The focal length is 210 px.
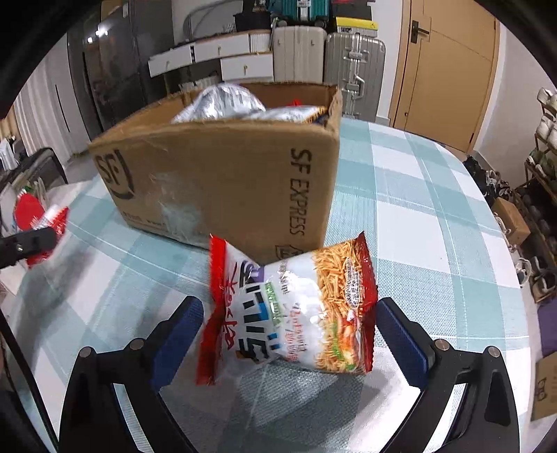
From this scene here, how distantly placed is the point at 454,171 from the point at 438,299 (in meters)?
0.30

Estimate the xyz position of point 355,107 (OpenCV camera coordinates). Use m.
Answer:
(0.470, -0.942, 1.241)

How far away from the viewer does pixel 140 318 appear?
0.490 feet

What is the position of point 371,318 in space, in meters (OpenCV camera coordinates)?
(0.051, 0.047, 0.117)

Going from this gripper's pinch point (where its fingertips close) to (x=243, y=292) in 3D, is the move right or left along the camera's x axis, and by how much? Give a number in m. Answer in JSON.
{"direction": "left", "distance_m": 0.025}

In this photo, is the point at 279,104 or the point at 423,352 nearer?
the point at 423,352

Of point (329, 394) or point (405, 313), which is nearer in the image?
point (329, 394)

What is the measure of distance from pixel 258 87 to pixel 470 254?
32.5cm

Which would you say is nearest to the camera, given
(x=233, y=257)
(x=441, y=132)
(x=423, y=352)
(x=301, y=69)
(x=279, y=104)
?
(x=423, y=352)

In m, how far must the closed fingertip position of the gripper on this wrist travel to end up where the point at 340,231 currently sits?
0.10

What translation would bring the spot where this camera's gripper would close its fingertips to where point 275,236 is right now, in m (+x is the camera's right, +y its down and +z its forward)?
(-0.009, -0.040, 0.011)

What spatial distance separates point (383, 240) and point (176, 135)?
0.645ft

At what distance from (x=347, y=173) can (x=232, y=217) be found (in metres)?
0.19

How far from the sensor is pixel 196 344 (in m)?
0.14

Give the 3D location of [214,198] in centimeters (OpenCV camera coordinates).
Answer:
(-4.7, -2.8, 13.0)

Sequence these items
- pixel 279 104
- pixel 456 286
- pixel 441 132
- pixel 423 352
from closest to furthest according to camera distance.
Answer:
pixel 423 352 → pixel 456 286 → pixel 279 104 → pixel 441 132

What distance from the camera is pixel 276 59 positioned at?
42.11 inches

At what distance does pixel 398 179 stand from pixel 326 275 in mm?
229

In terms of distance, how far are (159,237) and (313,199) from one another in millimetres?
180

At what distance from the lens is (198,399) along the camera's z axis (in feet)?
0.36

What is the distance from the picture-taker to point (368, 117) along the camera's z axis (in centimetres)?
127.5

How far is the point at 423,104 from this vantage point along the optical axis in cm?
142.6

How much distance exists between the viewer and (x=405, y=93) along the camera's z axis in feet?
4.63

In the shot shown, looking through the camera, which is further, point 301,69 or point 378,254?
point 301,69

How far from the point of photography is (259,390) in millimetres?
118

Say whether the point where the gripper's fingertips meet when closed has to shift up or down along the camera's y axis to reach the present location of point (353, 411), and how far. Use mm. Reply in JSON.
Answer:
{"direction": "down", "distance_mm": 79}

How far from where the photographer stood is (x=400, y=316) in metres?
0.09
